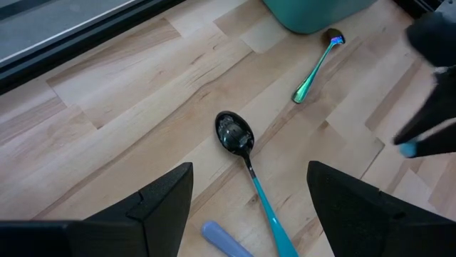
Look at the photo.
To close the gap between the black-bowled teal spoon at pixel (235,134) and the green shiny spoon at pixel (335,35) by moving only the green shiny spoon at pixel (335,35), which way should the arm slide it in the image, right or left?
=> Left
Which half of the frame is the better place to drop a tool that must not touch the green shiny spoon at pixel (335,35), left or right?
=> Left
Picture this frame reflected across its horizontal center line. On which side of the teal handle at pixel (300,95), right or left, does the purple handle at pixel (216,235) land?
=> Left
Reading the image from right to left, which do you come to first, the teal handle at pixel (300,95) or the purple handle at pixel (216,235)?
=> The teal handle
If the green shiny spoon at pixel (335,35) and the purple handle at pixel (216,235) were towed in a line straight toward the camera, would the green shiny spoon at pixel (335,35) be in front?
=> No
